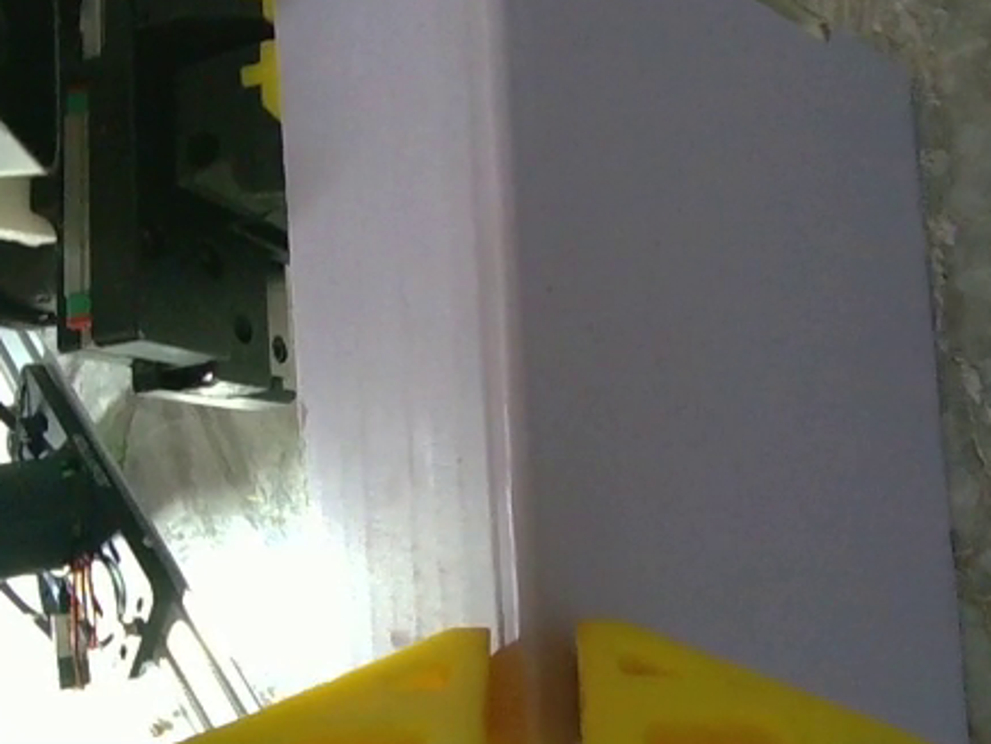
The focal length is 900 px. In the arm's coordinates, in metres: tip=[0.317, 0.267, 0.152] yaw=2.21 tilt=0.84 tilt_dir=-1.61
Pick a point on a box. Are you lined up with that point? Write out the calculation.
Box: pixel (610, 268)
Where the gripper would land, going straight down: (703, 601)
Error right in the image ≈ 0.002 m
Error up in the image ≈ 0.043 m
Image right, in the arm's axes = (cos(yaw), sin(yaw)) = (cos(2.21), sin(2.21)) = (-0.597, 0.803)
Image up, in the arm's axes = (-sin(yaw), cos(yaw)) = (-0.803, -0.597)
Move = error right · image right + error up · image up = 0.002 · (-0.597, 0.803) + 0.043 · (-0.803, -0.597) = (-0.036, -0.024) m
Target = tip + move = (0.317, 0.267) + (-0.036, -0.024) = (0.281, 0.243) m
Distance to move = √((-0.036)² + (-0.024)²) = 0.043 m
Lined up (within 0.02 m)? 0.043 ≥ 0.02, so no
